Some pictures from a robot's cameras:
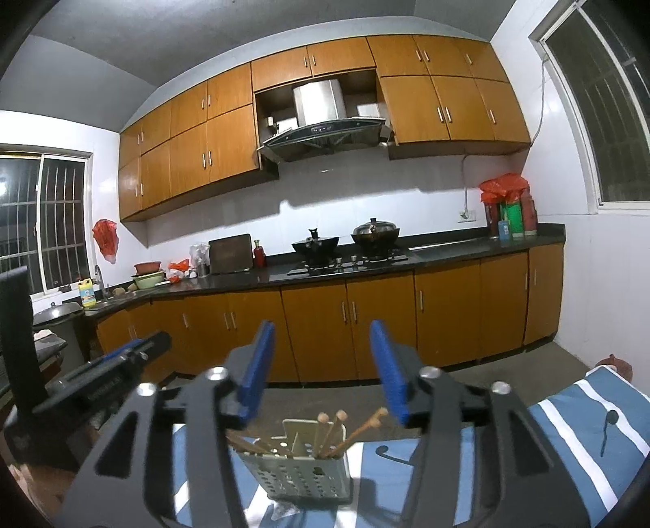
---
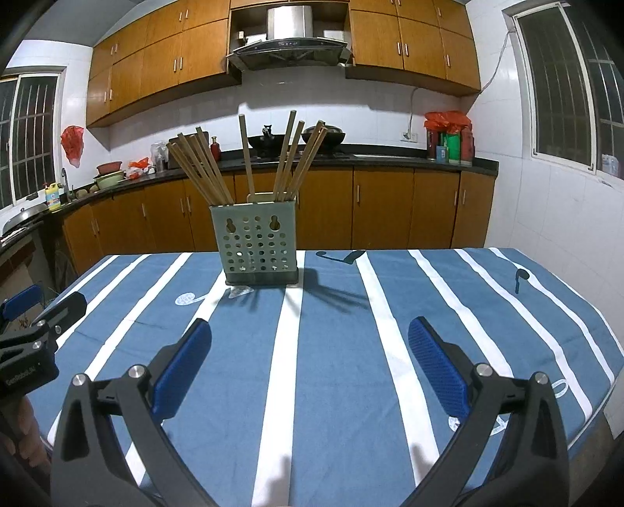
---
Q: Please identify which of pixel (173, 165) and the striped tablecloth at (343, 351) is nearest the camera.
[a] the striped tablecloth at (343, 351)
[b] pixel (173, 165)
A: a
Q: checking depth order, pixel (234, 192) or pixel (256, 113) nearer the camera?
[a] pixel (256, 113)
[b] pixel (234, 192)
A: b
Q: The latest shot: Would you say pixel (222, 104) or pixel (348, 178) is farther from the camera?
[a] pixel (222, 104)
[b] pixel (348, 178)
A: a
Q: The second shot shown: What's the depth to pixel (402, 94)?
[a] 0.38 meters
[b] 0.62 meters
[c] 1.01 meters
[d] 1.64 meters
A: d
